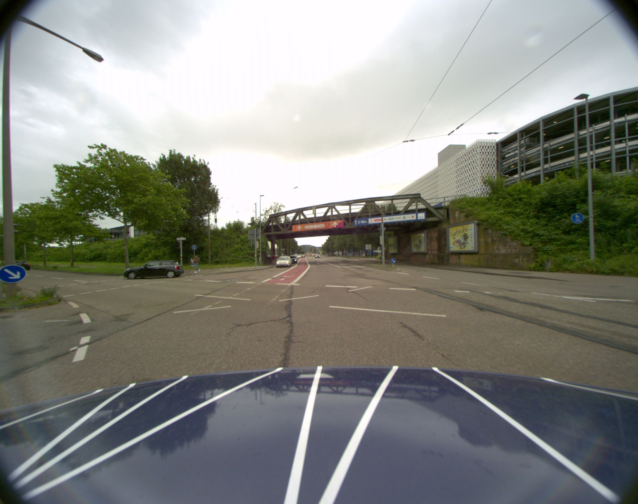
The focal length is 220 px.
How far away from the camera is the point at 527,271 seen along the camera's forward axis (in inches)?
604

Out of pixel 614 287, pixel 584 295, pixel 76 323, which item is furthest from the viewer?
pixel 614 287

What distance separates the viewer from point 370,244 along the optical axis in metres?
77.0

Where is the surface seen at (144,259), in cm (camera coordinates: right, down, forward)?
(-3462, 97, 4414)

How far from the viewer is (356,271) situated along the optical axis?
70.7 ft

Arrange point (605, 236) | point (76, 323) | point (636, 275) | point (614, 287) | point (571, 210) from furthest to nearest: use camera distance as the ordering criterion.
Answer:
point (571, 210) > point (605, 236) > point (636, 275) > point (614, 287) > point (76, 323)

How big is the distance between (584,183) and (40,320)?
1146 inches

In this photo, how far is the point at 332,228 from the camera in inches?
1279

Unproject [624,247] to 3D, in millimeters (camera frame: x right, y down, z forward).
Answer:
(16428, -389, 12102)

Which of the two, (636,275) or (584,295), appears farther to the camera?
(636,275)

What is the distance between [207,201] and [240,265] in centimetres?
1229

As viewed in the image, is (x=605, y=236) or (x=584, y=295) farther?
(x=605, y=236)

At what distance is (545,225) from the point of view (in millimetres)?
16459

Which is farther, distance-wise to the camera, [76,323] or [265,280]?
[265,280]

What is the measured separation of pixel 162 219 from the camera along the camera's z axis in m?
24.3

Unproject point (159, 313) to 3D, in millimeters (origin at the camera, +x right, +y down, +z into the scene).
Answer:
(-4930, 1813, 6892)

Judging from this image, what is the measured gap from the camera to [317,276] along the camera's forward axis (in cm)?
1625

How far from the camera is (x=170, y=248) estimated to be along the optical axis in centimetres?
3648

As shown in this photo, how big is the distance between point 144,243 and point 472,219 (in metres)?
58.6

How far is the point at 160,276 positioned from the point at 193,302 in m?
11.6

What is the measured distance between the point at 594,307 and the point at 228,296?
12.0 metres

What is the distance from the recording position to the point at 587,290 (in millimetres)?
9338

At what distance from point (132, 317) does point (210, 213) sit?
31.4m
